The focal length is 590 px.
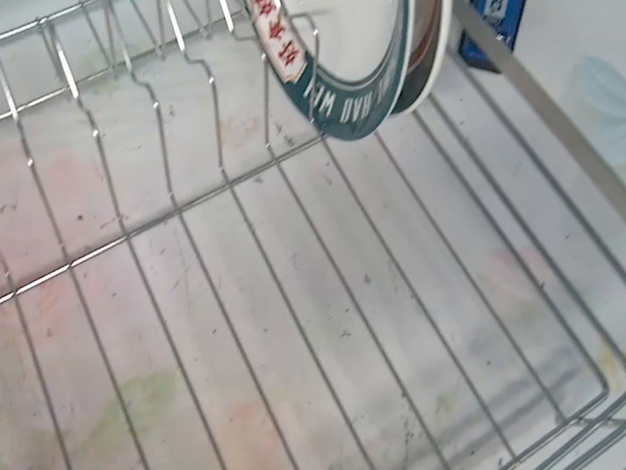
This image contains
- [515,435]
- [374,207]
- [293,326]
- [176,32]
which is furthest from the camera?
[176,32]

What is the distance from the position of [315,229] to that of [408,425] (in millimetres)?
115

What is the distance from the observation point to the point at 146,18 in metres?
0.43

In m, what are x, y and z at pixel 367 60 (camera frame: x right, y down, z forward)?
(0.030, -0.085, 0.302)

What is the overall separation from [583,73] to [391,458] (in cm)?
27.0

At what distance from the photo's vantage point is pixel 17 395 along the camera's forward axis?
13.18 inches

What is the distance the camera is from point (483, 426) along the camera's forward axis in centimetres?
30.8

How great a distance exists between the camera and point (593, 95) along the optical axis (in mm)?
382

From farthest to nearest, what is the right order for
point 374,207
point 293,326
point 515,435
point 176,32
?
point 176,32, point 374,207, point 293,326, point 515,435

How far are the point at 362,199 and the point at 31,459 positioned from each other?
21.7 cm

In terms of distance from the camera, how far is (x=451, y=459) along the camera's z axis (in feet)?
1.00

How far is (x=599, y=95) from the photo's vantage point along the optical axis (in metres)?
0.38

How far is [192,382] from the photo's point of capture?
12.97 inches

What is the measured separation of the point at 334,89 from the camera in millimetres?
337

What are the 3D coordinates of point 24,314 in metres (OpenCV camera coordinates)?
(-0.159, 0.040, 0.351)

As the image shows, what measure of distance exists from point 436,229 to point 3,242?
0.26 metres

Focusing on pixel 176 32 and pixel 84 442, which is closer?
pixel 84 442

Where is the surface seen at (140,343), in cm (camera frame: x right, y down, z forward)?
(-9.2, 5.5, 34.0)

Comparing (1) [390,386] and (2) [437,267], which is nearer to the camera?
(1) [390,386]

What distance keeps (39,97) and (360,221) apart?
0.23m

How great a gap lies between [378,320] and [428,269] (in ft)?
0.14

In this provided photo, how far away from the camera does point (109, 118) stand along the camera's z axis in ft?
1.31
